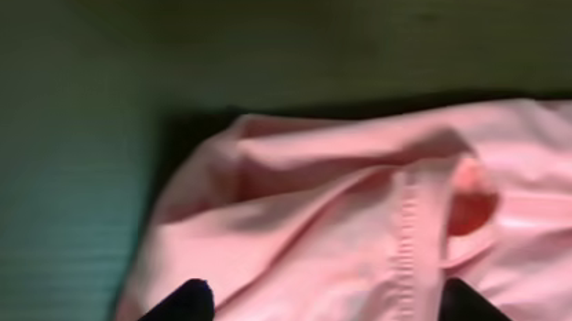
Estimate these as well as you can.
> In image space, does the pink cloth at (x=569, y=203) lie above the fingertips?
yes
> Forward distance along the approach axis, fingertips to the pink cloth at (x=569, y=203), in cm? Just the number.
16.0
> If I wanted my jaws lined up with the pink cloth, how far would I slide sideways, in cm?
15.6 right
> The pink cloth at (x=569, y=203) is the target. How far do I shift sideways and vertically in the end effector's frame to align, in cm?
15.6 right, then 8.2 down
